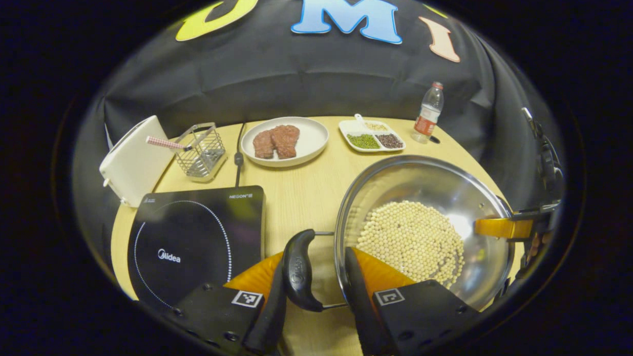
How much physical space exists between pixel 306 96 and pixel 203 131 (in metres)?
0.404

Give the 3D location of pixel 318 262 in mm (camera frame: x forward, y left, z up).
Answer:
(196, -3, -131)

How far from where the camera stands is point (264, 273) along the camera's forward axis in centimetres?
9.9

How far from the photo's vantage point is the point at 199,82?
1.116ft

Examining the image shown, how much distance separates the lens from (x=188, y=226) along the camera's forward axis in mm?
170

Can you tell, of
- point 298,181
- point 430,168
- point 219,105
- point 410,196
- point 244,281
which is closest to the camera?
point 244,281

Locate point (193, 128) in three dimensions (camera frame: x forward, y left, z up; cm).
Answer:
(29.2, 29.3, 13.4)

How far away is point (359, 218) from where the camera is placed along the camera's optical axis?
0.199 meters

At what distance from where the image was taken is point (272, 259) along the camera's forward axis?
0.123 m

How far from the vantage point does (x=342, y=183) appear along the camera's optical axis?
12.08 inches

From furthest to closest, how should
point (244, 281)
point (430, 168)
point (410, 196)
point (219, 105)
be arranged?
point (219, 105), point (410, 196), point (430, 168), point (244, 281)

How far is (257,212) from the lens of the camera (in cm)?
20.0

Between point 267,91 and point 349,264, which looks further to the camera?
point 267,91

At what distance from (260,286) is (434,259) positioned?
228 millimetres

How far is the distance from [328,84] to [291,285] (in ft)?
1.803

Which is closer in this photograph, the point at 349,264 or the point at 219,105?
the point at 349,264

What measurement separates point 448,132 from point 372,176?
0.729 metres

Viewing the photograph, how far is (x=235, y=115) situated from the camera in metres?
0.477

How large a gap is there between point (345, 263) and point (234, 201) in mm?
173

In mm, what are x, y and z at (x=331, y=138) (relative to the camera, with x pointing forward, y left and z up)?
(422, -39, 119)

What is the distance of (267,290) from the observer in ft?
0.254

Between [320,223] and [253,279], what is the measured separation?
16.7cm

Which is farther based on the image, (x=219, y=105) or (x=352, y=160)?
(x=219, y=105)
